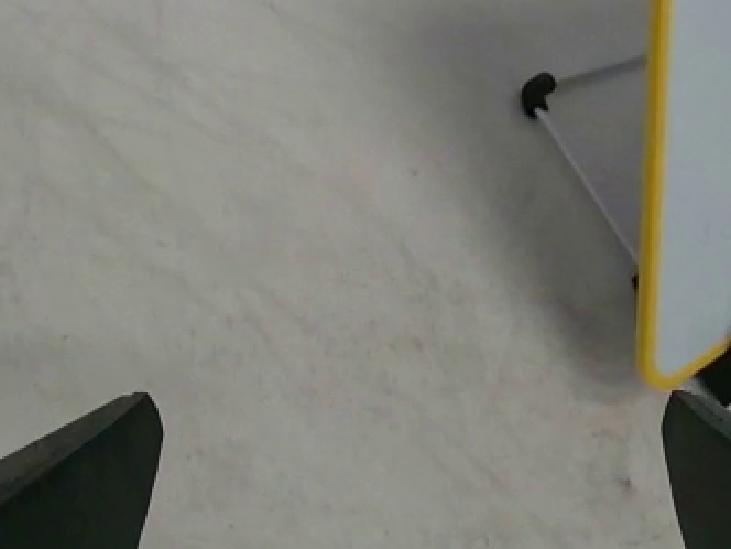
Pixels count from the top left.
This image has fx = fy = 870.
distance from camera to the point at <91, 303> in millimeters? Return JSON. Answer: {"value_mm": 264}
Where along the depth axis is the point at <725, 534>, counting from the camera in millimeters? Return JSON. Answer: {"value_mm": 118}
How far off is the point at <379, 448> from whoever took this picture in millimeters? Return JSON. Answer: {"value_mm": 286}
